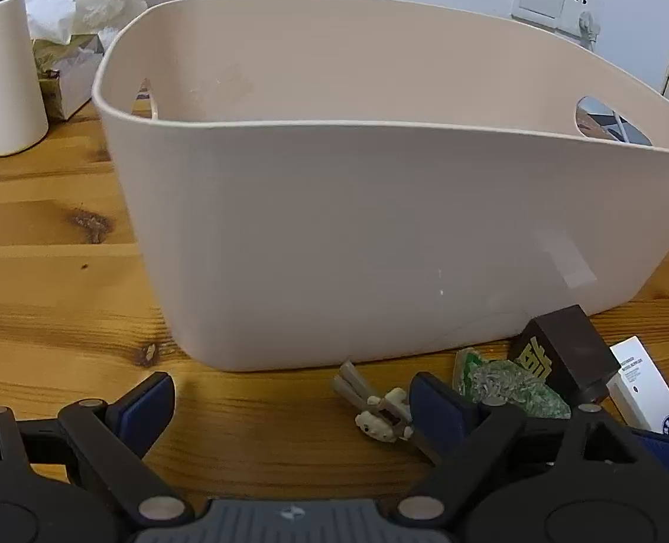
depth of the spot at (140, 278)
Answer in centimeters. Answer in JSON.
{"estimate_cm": 21.1}
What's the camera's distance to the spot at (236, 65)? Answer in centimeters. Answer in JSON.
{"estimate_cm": 25.4}
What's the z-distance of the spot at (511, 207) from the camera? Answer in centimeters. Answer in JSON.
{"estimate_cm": 12.4}
